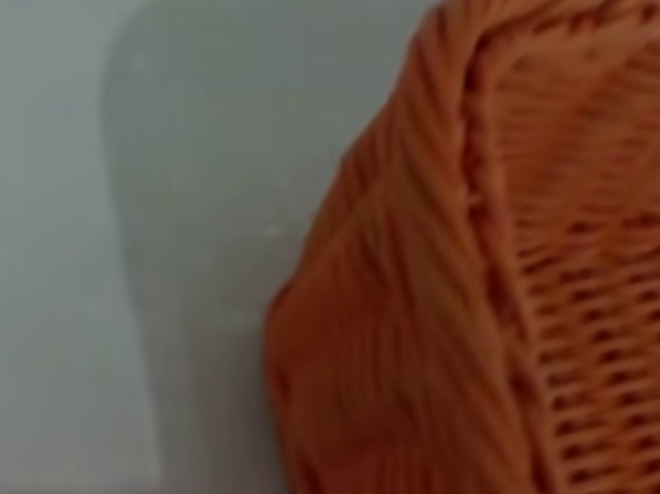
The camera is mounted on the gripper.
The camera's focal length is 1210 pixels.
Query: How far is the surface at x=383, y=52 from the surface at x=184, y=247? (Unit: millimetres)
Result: 87 millimetres
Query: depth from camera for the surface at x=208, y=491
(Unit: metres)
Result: 0.258 metres
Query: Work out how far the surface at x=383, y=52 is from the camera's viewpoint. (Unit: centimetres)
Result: 32.3 centimetres
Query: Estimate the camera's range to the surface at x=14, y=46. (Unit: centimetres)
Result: 25.6 centimetres
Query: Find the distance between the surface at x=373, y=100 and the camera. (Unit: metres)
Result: 0.316 metres
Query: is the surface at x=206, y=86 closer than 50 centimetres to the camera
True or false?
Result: true
